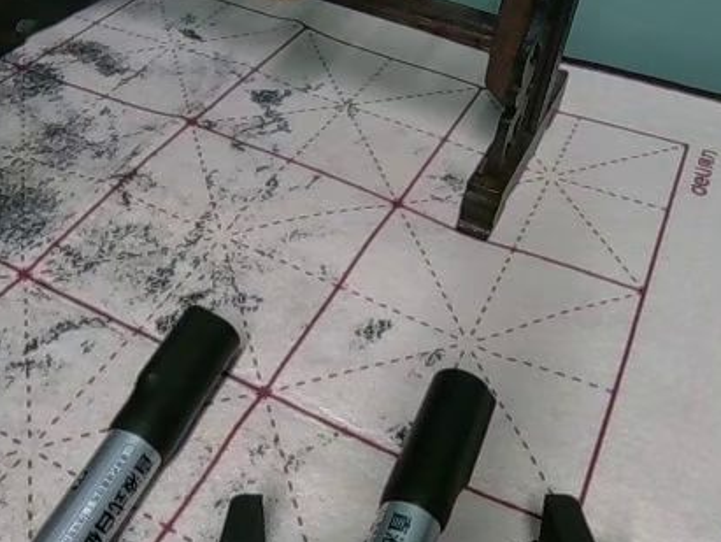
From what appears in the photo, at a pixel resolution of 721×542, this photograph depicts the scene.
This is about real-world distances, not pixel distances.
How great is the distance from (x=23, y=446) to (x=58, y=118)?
0.537 ft

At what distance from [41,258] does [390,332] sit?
0.424 feet

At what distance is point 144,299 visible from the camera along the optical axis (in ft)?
0.788

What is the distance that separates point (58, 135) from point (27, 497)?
0.548ft

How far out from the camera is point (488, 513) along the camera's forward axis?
0.189 meters

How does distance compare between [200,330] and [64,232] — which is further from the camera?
[64,232]

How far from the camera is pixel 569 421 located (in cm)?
20.9

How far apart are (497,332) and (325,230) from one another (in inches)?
3.03

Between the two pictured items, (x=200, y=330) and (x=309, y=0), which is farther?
(x=309, y=0)

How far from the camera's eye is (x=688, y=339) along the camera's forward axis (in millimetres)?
231

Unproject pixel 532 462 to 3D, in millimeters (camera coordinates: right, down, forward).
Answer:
(51, 57, 200)

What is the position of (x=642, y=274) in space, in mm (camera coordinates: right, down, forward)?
(104, 1, 252)

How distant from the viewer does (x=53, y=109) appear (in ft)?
1.025

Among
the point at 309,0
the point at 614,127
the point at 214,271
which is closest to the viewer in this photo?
the point at 214,271

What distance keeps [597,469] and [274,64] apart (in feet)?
0.796

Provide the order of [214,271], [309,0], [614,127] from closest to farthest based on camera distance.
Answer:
1. [214,271]
2. [614,127]
3. [309,0]

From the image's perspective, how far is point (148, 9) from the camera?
375 millimetres

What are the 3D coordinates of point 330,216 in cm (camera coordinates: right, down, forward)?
(-1.1, -2.1, 27.0)

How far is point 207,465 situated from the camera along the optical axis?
7.83 inches

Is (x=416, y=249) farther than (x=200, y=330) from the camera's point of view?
Yes

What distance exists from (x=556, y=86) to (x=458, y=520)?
0.193 meters

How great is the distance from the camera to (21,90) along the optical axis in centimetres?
32.2

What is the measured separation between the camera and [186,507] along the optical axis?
0.190 metres
